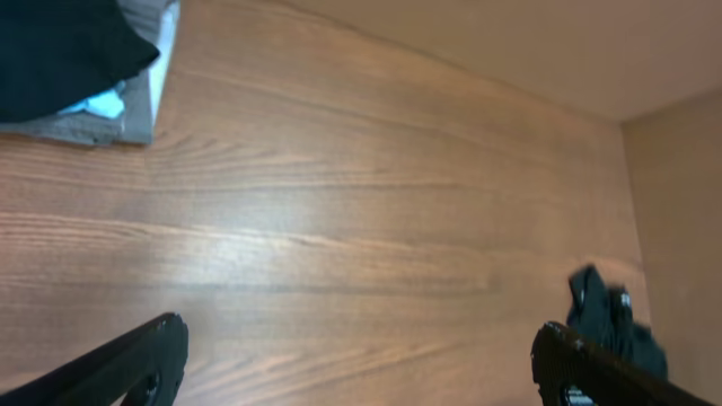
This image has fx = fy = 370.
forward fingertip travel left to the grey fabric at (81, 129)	30.3 cm
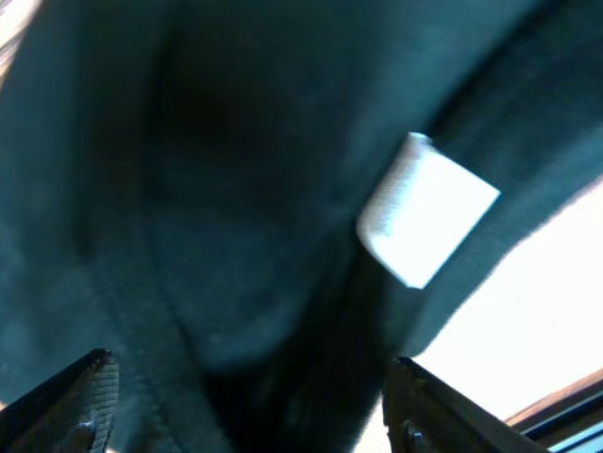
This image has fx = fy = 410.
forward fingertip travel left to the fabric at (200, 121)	7.2 cm
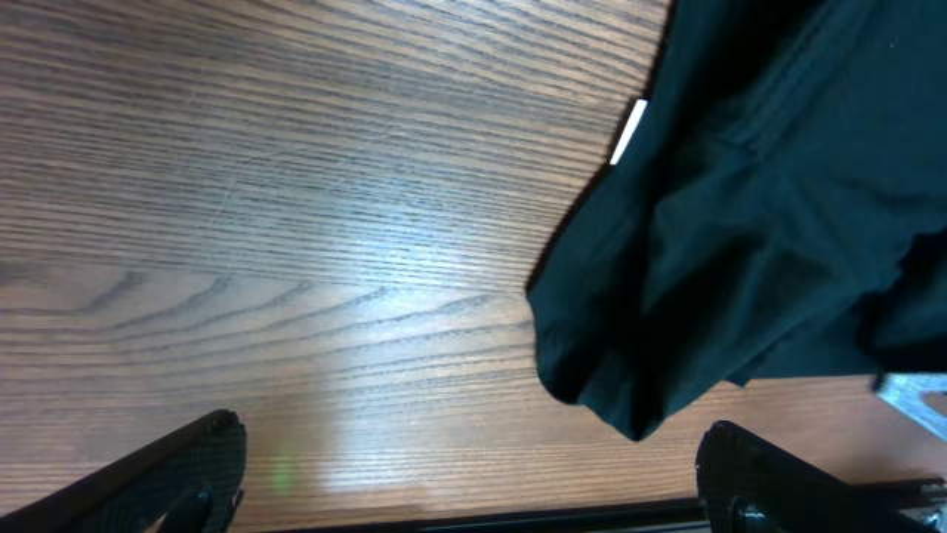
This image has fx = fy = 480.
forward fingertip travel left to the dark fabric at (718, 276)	12.8 cm
